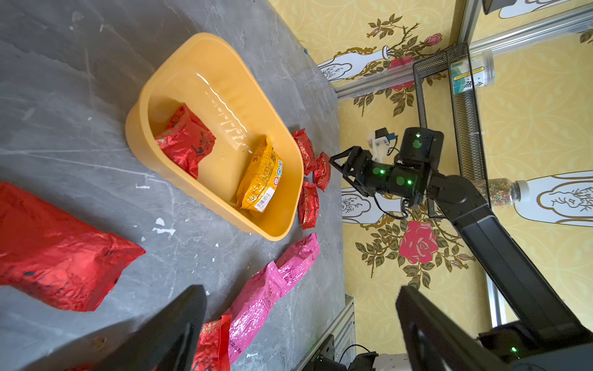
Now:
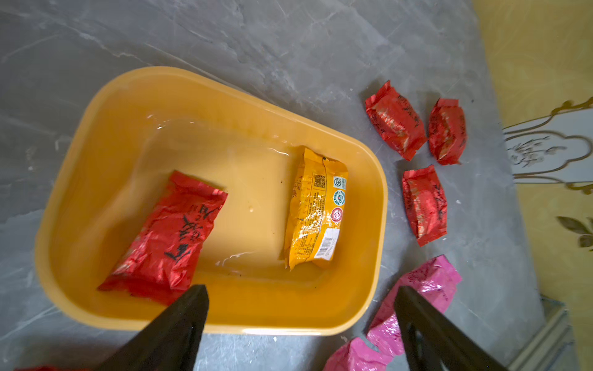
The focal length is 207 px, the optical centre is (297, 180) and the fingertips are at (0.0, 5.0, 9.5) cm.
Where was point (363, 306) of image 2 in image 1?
[284, 233]
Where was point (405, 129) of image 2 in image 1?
[309, 156]
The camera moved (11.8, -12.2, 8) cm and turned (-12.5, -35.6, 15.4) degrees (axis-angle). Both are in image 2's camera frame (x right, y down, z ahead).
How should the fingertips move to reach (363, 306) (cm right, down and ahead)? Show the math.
Match in image 1: (284, 233)
Lens distortion: small
Without the rotation = (284, 233) rotated by (12.5, 35.6, -15.4) degrees = (435, 173)
Shift in y = 173 − 306 = -133 px
Pixels from centre = 173 − 180 = -7 px
Depth = (focal length × move down − pixels from centre × move ahead) / shift = (207 × (-12.2) − (-7) × 8) / (-133) = (-2525.4 − (-56)) / (-133) = -2469.4 / (-133) = 18.6 cm
Right of the camera ≈ 5.9 cm
Down from the camera ≈ 10.6 cm
From the fingertips = (right, down, depth) − fingertips = (5.9, 10.6, 18.6) − (0.0, 5.0, 9.5) = (5.9, 5.6, 9.1) cm
Between the fingers? no
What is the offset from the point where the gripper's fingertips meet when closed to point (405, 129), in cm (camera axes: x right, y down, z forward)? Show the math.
Match in image 1: (309, 156)
Lens distortion: small
Without the rotation = (309, 156) rotated by (12.5, 35.6, -15.4) degrees = (450, 69)
Shift in y = 69 − 129 = -60 px
Pixels from centre = 69 − 180 = -111 px
Depth = (focal length × move down − pixels from centre × move ahead) / shift = (207 × (-12.2) − (-111) × 8) / (-60) = (-2525.4 − (-888)) / (-60) = -1637.4 / (-60) = 27.3 cm
Right of the camera ≈ 14.3 cm
Down from the camera ≈ -6.3 cm
From the fingertips = (right, down, depth) − fingertips = (14.3, -6.3, 27.3) − (0.0, 5.0, 9.5) = (14.3, -11.3, 17.8) cm
Between the fingers? no
